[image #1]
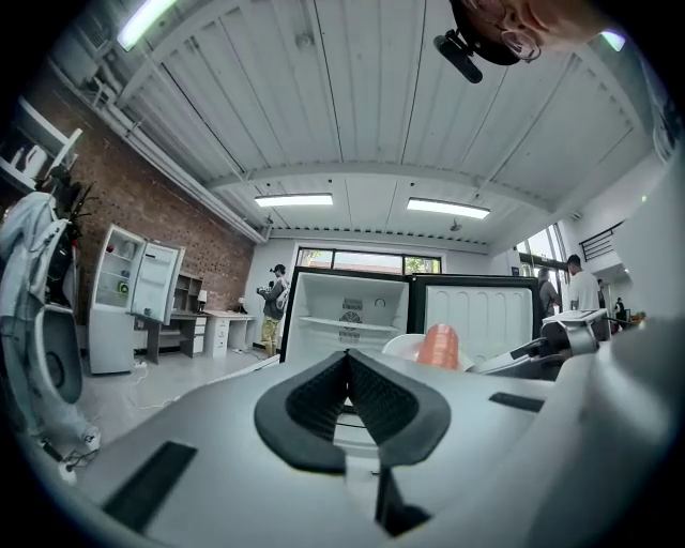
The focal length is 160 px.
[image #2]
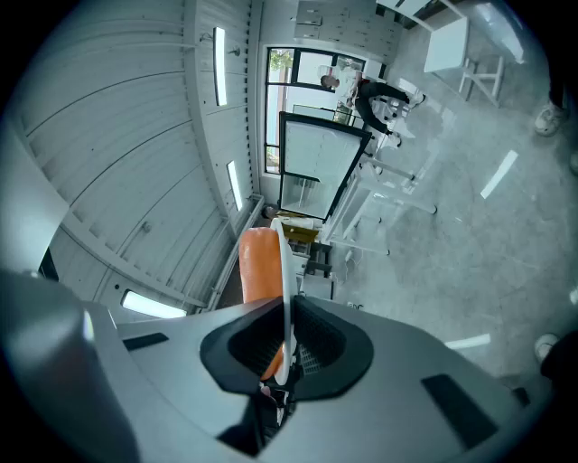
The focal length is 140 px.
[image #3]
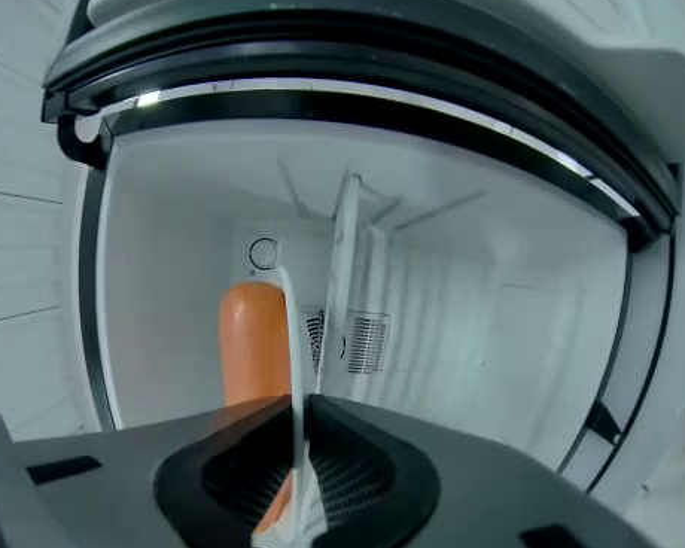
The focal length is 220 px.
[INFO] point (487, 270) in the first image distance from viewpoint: 3.2 m
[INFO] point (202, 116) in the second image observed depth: 1.4 m
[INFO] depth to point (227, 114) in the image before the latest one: 2.1 m
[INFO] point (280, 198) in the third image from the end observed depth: 2.1 m
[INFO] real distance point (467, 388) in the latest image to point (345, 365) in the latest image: 0.2 m
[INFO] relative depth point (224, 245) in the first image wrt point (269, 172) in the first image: 0.9 m
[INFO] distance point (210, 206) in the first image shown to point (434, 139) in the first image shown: 3.4 m
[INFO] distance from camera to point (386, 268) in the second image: 1.3 m
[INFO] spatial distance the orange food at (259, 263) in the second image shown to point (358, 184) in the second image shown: 0.9 m
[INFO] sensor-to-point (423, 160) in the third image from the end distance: 1.6 m
